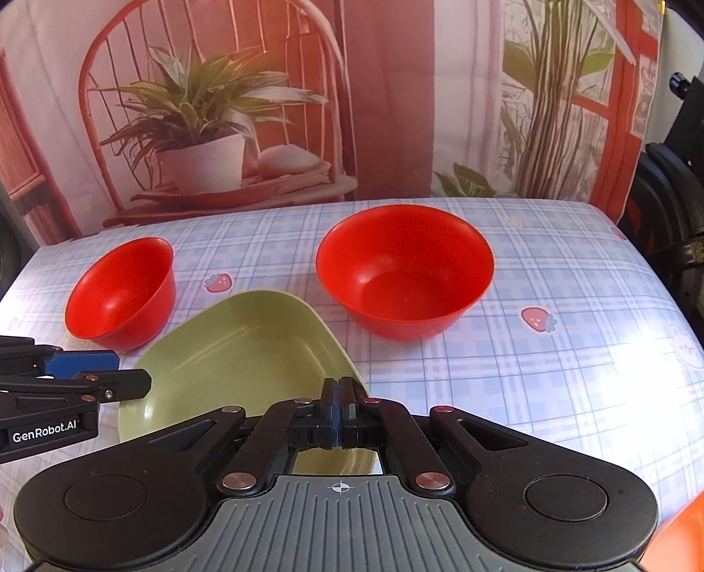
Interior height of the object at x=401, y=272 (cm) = 5 cm
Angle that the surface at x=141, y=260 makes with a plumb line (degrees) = 26°
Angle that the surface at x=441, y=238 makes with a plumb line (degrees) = 27°
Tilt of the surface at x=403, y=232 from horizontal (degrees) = 64°
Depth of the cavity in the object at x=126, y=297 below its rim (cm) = 5 cm
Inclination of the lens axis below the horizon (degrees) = 45°
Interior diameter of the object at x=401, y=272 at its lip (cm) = 11 cm
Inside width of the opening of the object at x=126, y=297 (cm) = 11 cm
